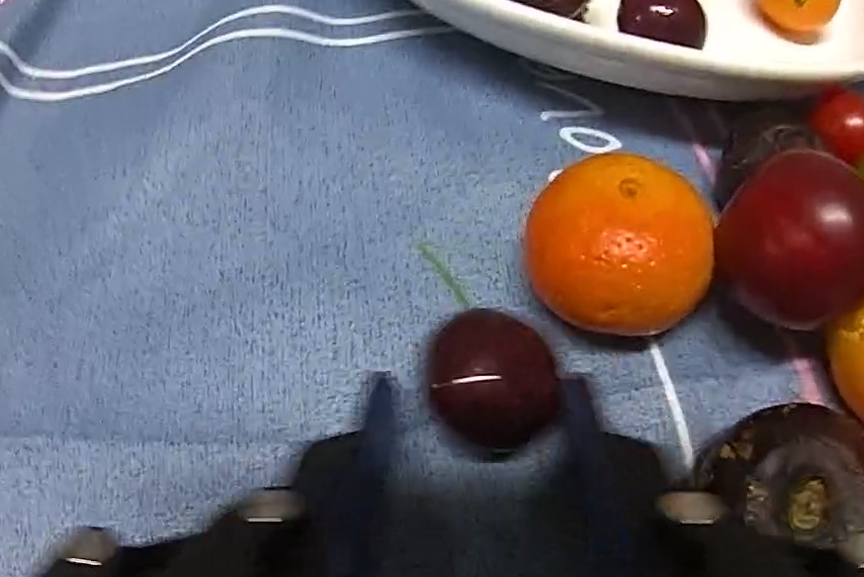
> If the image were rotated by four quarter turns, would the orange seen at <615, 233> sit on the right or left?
right
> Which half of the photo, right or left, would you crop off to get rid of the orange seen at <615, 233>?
right
